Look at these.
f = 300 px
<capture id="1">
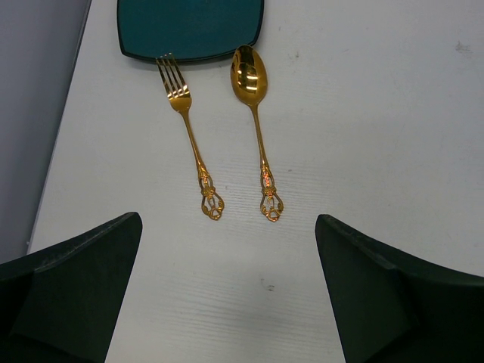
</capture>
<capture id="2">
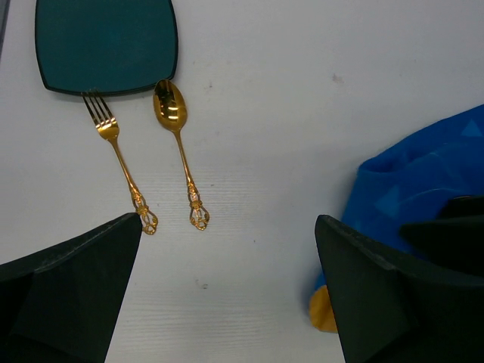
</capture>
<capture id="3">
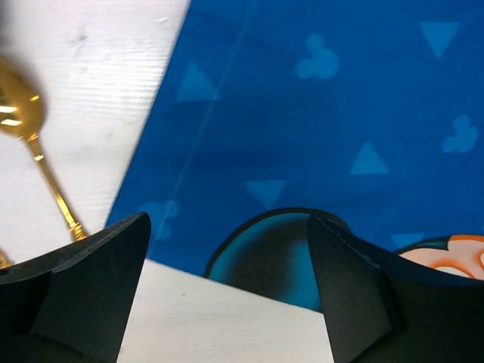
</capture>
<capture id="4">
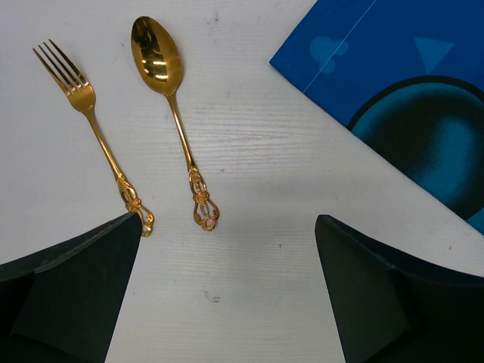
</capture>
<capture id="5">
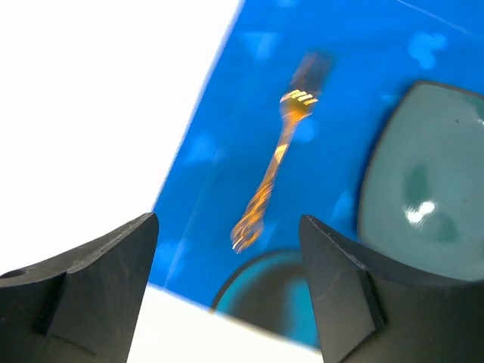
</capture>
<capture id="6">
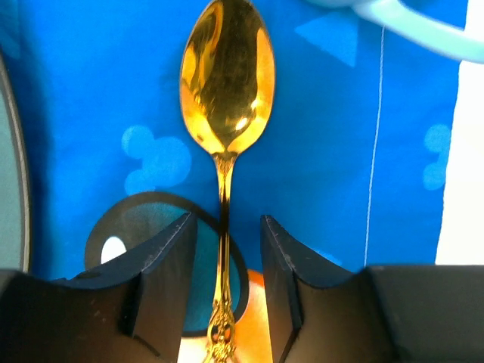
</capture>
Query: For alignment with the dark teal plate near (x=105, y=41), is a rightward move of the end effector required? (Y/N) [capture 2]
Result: N.
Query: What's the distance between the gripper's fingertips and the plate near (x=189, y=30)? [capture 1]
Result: The fingertips are 11.7 inches from the plate near (x=189, y=30).
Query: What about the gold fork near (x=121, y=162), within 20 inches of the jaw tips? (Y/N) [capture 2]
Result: Y.
